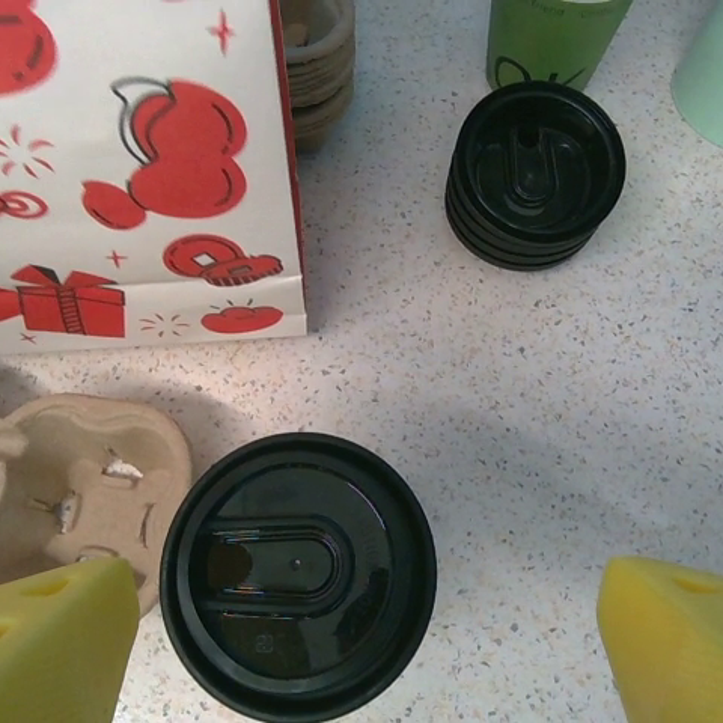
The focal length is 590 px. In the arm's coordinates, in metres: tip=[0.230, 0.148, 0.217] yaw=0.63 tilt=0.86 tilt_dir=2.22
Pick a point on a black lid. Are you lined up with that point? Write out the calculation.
Black lid: at (300, 558)
Spot straight below the gripper: (371, 602)
Offset right in the image ≈ -0.023 m
Offset up in the image ≈ 0.013 m
Image right, in the arm's axes = (cos(yaw), sin(yaw)) = (cos(0.63), sin(0.63)) = (0.808, 0.589)
Image up, in the arm's axes = (-sin(yaw), cos(yaw)) = (-0.589, 0.808)
Move = offset right × image right + offset up × image up = -0.023 × (0.808, 0.589) + 0.013 × (-0.589, 0.808) = (-0.026, -0.003) m
Goal = tip + move = (0.230, 0.148) + (-0.026, -0.003) = (0.204, 0.145) m
Length of the move = √((-0.026)² + (-0.003)²) = 0.026 m
Lined up (within 0.02 m)? 0.026 ≥ 0.02, so no
